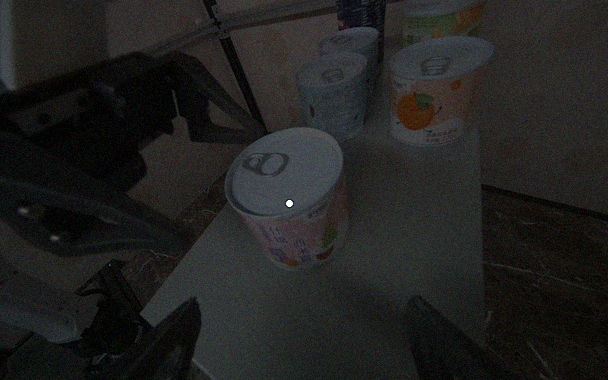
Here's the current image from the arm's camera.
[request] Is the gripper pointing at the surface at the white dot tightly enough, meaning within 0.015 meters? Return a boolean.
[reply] False
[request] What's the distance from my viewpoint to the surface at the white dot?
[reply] 0.114 meters.
